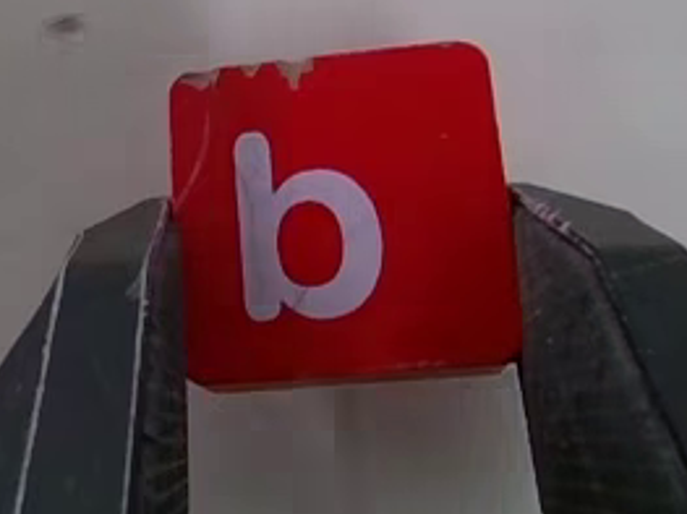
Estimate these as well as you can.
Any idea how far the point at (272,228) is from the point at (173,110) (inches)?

Somewhere around 0.7 inches.

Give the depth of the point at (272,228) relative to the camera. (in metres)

0.100 metres from the camera.

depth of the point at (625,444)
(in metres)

That's 0.073 metres.

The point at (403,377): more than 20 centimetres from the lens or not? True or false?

False

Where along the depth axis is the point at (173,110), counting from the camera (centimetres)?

Estimated at 10.6 centimetres.

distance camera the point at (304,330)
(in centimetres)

Estimated at 9.9 centimetres.

